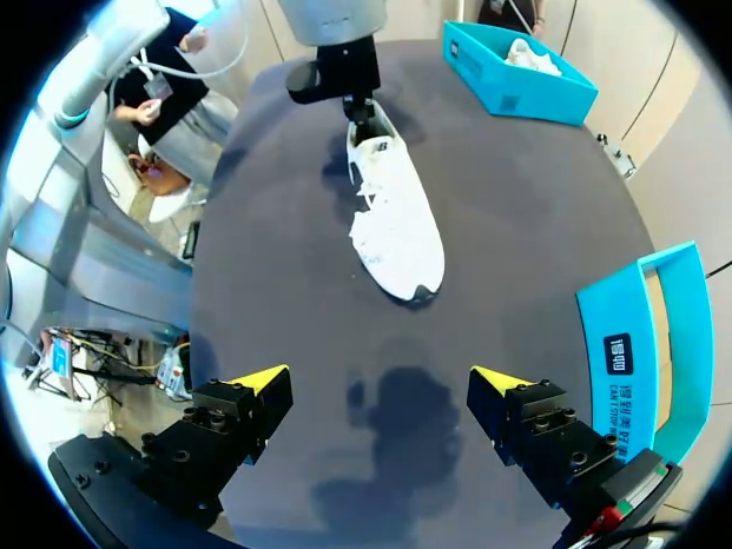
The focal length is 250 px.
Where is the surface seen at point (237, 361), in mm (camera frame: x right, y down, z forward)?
(-199, 131, 329)

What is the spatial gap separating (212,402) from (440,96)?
640 millimetres

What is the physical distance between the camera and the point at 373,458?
0.26 m

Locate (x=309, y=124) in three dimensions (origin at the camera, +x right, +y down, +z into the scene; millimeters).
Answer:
(-130, -334, 470)

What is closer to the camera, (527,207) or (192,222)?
(527,207)

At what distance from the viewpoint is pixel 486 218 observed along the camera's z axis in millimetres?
339

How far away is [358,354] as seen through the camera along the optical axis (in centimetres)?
30.8

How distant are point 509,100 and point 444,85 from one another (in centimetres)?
18.0

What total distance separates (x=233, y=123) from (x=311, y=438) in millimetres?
776

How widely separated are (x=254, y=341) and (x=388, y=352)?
198 millimetres

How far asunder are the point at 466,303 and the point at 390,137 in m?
0.24

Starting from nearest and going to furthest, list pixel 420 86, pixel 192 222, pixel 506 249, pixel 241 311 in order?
pixel 506 249, pixel 241 311, pixel 420 86, pixel 192 222

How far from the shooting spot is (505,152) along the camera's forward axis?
1.229 feet

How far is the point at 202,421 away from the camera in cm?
5.8

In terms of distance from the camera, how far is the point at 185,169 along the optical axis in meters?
0.93

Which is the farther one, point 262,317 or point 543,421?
point 262,317

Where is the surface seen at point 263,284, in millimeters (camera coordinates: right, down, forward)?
(-158, 15, 360)

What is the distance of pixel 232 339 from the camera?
1.117 ft

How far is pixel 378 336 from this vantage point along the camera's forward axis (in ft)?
1.02

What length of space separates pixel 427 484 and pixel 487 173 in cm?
49.0

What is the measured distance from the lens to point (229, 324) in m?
0.35

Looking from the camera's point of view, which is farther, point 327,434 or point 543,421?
point 327,434

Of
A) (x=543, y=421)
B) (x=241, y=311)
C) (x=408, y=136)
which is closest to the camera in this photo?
(x=543, y=421)
